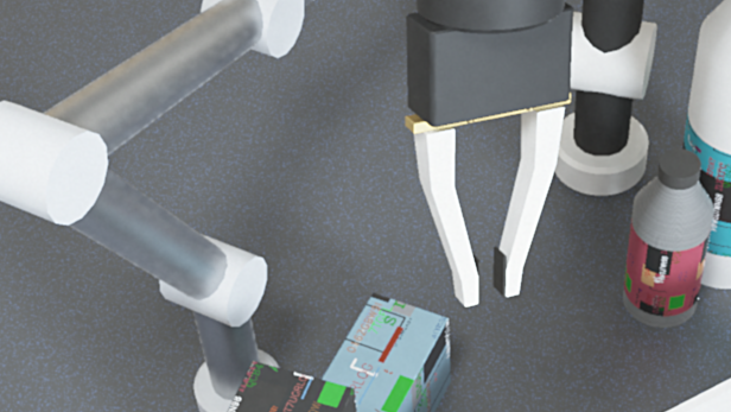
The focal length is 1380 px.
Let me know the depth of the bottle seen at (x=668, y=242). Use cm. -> 104.4
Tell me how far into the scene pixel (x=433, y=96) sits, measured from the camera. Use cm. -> 68.2
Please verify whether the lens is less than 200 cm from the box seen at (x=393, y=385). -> yes
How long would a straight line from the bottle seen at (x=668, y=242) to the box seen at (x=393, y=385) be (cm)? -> 23.6
